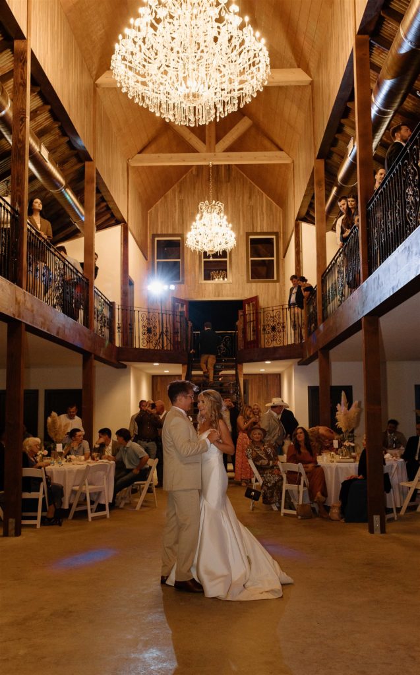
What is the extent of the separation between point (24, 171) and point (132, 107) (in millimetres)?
7714

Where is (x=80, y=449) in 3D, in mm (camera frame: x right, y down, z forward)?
(-1958, 1704, 10016)

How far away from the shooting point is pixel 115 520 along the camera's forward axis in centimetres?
860

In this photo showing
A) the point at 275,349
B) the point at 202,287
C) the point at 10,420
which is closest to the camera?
the point at 10,420

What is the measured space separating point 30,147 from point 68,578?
6.67m

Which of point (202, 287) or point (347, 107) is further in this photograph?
point (202, 287)

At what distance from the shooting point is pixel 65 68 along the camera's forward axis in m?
10.4

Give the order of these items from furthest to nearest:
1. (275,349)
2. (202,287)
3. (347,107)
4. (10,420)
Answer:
1. (202,287)
2. (275,349)
3. (347,107)
4. (10,420)

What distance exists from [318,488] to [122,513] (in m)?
2.77

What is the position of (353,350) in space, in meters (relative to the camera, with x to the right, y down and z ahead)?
(2.65, 0.24, 12.19)

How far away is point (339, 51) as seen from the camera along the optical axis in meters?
9.59

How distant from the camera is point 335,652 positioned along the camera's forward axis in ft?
11.9

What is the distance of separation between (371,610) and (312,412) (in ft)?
37.2

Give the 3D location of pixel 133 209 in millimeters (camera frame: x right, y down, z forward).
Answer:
(-2027, -3381, 17516)

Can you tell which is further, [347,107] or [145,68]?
[347,107]

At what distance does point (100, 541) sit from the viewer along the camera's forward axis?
7.11m

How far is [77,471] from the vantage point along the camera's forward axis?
8.66m

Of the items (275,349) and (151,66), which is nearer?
(151,66)

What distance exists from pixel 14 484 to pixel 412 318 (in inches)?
197

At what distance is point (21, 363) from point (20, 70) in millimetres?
3525

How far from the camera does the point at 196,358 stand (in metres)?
19.3

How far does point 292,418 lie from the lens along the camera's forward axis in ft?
41.7

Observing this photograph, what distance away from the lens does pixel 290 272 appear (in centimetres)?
1811
